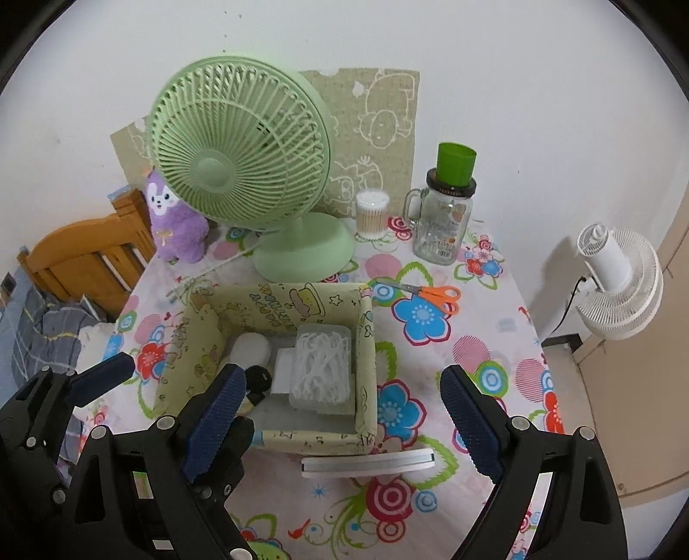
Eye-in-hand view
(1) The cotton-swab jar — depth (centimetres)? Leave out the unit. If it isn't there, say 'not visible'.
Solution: 40.9
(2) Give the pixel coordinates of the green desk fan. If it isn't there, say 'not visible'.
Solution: <241, 141>
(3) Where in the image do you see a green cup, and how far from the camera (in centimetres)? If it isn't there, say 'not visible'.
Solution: <456, 166>, 28.4 centimeters
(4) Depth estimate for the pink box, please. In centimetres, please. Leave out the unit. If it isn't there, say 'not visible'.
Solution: not visible
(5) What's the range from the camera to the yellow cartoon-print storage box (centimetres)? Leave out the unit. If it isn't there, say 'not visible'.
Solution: 22.3
